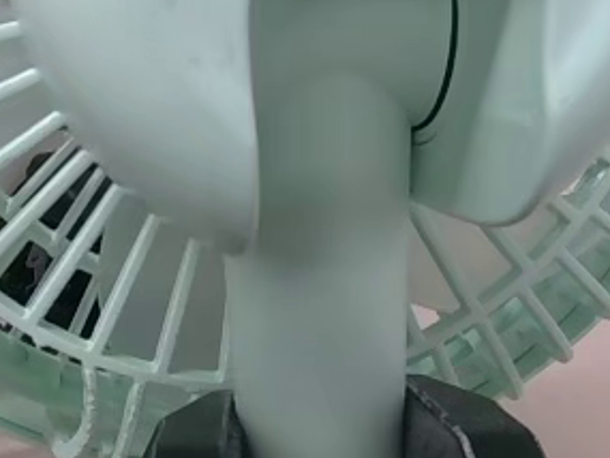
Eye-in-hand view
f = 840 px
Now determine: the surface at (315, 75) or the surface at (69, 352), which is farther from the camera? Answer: The surface at (69, 352)
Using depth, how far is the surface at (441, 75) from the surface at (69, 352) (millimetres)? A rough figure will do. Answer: 58 mm
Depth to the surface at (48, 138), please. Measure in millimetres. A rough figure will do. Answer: 107 mm
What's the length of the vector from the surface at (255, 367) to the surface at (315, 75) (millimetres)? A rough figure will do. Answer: 28 mm
